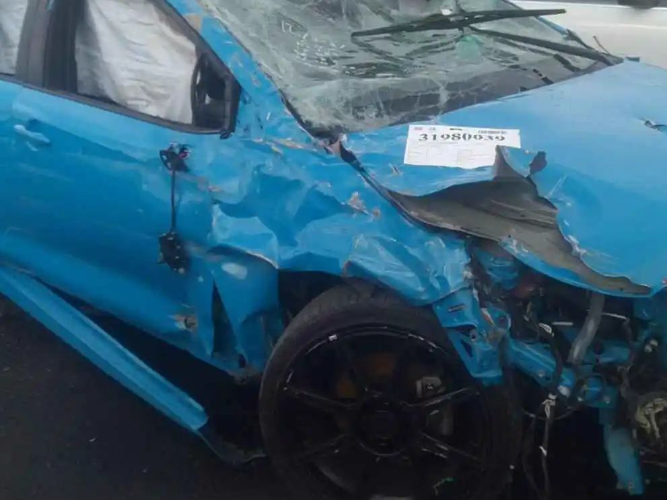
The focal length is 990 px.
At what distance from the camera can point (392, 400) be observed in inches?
114

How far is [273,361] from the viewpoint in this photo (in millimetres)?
2965

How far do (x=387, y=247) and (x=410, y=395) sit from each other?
1.46 ft

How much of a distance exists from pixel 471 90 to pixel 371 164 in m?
0.77

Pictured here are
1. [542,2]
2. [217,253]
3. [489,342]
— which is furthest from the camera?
[542,2]

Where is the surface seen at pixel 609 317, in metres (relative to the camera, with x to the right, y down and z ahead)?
(0.76, 0.18, 2.72)

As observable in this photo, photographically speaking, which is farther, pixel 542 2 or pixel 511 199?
pixel 542 2

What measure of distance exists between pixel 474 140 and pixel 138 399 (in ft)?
5.85

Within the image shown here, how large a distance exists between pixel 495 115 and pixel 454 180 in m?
0.52

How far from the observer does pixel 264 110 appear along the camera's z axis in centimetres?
307

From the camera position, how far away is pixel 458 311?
2658mm

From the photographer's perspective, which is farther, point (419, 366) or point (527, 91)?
point (527, 91)

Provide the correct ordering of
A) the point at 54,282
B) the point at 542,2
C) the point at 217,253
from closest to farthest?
the point at 217,253
the point at 54,282
the point at 542,2

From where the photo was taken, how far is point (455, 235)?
8.87 feet

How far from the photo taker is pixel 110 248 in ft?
11.7

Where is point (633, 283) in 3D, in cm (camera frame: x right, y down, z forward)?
(76, 8, 251)

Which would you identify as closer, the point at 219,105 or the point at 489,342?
the point at 489,342

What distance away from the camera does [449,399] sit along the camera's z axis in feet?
9.19

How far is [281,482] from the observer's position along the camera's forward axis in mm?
3354

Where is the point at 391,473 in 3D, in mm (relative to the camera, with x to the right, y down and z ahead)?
(174, 666, 3019)

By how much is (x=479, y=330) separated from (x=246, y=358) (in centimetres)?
90

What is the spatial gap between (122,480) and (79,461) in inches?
8.9

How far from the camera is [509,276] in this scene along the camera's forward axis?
268 cm
